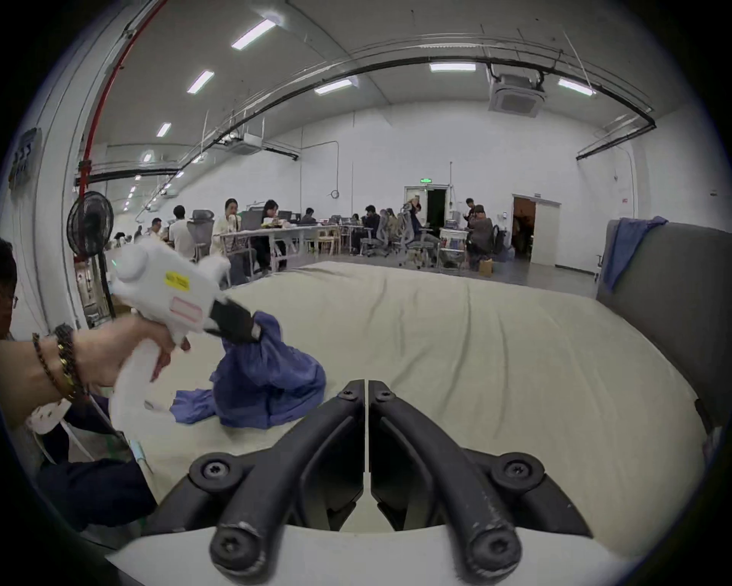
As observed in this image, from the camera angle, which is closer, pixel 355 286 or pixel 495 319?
pixel 495 319

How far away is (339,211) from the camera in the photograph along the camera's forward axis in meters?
7.764

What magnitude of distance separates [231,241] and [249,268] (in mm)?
420

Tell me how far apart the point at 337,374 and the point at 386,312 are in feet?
1.076

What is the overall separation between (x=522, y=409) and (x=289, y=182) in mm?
10109

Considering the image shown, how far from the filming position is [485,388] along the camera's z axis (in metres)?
0.352

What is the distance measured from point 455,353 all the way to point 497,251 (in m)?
4.163

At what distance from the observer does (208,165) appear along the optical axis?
6597mm

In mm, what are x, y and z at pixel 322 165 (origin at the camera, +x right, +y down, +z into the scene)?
(-1716, -5022, 7476)

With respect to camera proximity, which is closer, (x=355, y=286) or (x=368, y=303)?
(x=368, y=303)

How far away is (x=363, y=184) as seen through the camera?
7.070 meters

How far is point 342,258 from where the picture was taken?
16.115 ft

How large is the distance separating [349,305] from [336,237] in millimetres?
4857

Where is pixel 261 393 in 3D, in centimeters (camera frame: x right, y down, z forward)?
(-17.2, 16.5, 30.8)

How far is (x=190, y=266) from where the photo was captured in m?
0.181

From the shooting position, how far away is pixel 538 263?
5412 mm

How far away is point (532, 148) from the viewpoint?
4366 millimetres

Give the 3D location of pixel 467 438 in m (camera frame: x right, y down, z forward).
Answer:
(0.150, 0.216, 0.253)

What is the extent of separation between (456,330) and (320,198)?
336.80 inches

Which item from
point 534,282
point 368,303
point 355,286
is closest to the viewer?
point 368,303

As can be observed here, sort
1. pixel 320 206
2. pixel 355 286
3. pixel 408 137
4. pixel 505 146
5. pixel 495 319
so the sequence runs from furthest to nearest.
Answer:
pixel 320 206 > pixel 408 137 > pixel 505 146 > pixel 355 286 > pixel 495 319

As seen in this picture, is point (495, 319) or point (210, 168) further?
point (210, 168)

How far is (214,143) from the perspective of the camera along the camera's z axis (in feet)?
14.899
